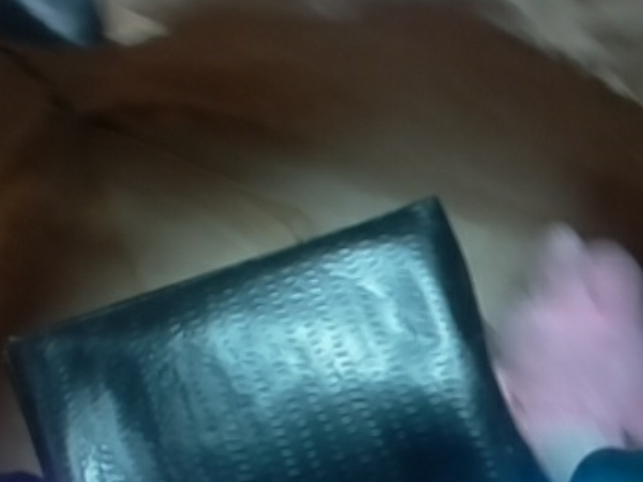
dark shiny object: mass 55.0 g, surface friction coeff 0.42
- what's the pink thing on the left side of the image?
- It's on the right; too blurry to identify.
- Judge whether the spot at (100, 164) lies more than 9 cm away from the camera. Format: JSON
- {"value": true}
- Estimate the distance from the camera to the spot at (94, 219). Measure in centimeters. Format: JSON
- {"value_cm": 19.4}
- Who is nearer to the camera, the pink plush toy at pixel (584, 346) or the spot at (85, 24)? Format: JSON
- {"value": "spot at (85, 24)"}
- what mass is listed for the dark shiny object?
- 55.0 g
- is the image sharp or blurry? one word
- Blurry
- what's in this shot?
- A shiny, dark, box-like object with a dimpled texture fills the lower part of the view, with a blurry pink item to its right and a brown surface behind.
